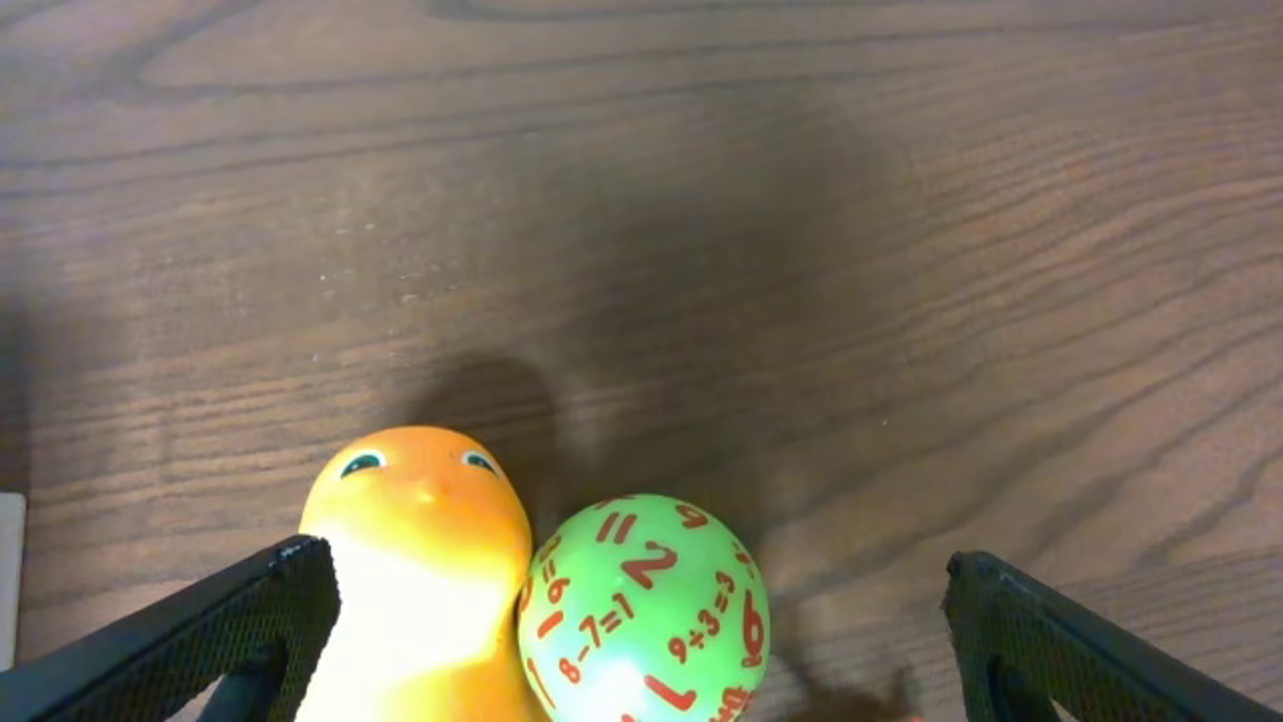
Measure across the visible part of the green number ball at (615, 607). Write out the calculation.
Real size ~ 6.2 cm
Endpoints: (520, 607), (766, 607)
Size in pixels = 766 - 520 = 246 px
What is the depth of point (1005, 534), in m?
0.211
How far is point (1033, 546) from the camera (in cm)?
21.0
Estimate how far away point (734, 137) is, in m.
0.248
